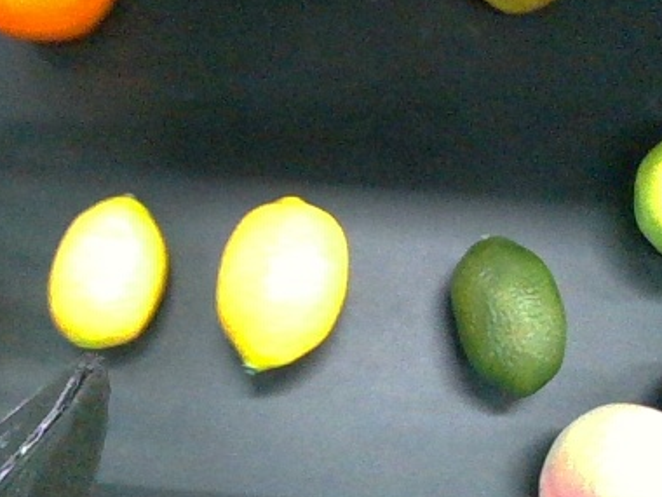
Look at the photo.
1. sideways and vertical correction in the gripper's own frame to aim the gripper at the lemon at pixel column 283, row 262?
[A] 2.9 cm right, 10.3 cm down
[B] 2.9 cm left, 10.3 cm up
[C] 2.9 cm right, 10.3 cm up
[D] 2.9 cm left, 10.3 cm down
[D] 2.9 cm left, 10.3 cm down
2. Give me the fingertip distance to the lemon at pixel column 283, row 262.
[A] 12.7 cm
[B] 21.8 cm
[B] 21.8 cm
